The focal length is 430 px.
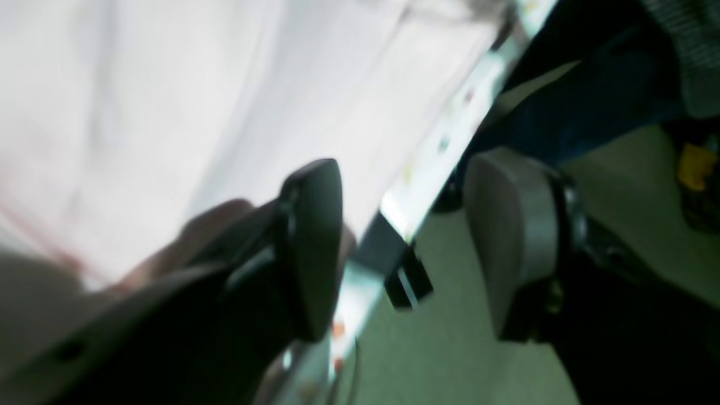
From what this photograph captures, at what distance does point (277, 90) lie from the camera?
0.546ft

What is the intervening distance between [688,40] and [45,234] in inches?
26.98

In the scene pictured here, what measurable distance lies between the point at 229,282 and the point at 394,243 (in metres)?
0.101

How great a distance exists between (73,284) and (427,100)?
0.144 metres

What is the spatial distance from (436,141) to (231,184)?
0.088 metres

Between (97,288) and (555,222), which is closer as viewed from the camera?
(555,222)

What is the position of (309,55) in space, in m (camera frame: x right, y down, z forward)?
(-0.019, -0.057, 0.175)

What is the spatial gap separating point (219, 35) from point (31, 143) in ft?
0.216

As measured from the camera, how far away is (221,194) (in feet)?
0.493

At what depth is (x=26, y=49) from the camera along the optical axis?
0.448 feet

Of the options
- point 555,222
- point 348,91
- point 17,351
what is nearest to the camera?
point 555,222

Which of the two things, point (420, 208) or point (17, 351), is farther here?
point (420, 208)

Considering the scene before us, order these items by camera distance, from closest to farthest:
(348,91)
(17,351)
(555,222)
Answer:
(555,222), (17,351), (348,91)

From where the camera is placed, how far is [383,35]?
192 millimetres

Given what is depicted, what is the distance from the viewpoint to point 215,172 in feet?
0.496

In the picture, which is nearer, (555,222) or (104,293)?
(555,222)

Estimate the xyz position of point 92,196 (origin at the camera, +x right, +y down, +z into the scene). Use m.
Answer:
(-0.076, -0.001, 0.136)

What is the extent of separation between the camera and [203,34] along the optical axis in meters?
0.159

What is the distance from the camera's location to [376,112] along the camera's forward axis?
7.15 inches

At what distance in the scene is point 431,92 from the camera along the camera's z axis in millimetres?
195

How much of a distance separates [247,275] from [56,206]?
0.272 ft

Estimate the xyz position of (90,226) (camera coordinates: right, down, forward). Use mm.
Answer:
(-75, 7, 134)

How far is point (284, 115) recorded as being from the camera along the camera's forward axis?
0.165 metres
